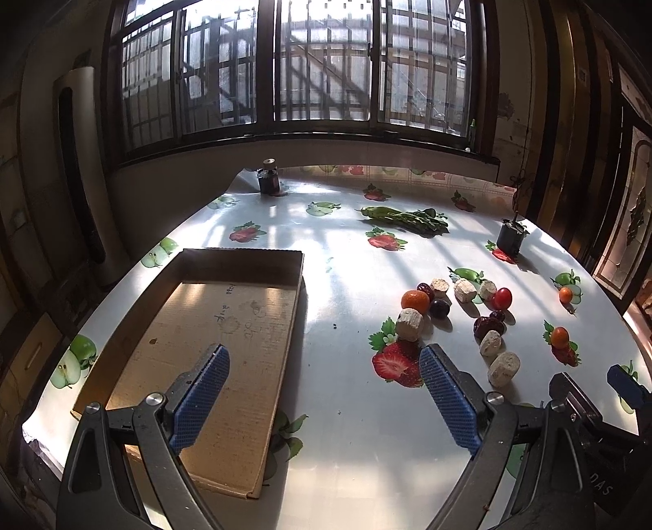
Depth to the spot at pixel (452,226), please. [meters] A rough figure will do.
Roughly 0.52 m.

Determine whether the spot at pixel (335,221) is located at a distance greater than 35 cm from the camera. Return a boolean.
True

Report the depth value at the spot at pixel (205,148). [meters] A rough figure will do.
Roughly 1.20 m.

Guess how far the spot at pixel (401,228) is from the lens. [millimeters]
Roughly 492 mm.

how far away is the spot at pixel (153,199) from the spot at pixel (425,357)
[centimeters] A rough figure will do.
Roughly 187 cm.

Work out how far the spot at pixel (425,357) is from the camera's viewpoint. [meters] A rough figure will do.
Roughly 0.11 m.

